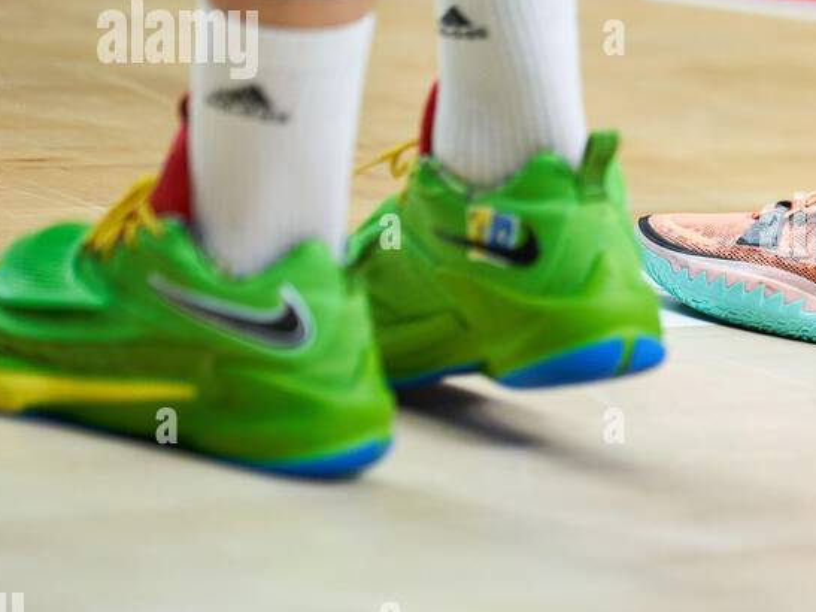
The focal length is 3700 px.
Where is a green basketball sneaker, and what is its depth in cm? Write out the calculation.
Position in the image: (509, 272)
Endpoints: (349, 260), (657, 294)
Size in pixels = √((657 − 349)² + (294 − 260)²) = 310 px
Physical size ≈ 16.8 cm
Depth = focal length × physical size ÷ size in pixels = 3700 × 16.8 ÷ 310 = 200.5 cm
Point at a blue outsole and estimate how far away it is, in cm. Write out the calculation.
Position in the image: (563, 364)
Endpoints: (391, 385), (664, 353)
Size in pixels = √((664 − 391)² + (385 − 353)²) = 275 px
Physical size ≈ 14.9 cm
Depth = focal length × physical size ÷ size in pixels = 3700 × 14.9 ÷ 275 = 200.5 cm
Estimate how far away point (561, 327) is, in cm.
199.1
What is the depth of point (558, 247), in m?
2.00
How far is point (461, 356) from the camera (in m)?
2.04
